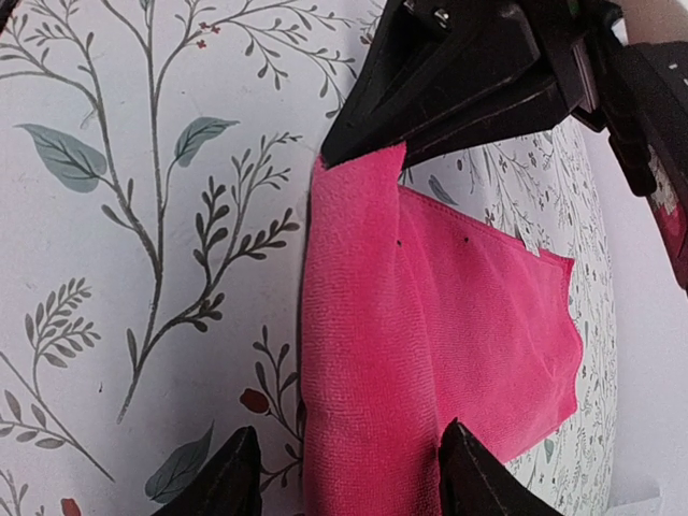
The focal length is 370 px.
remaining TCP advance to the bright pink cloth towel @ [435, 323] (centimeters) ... 6.5
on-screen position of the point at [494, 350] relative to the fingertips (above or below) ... above
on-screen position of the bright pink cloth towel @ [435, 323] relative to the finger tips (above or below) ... above
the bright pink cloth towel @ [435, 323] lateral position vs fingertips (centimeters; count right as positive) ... +3.8
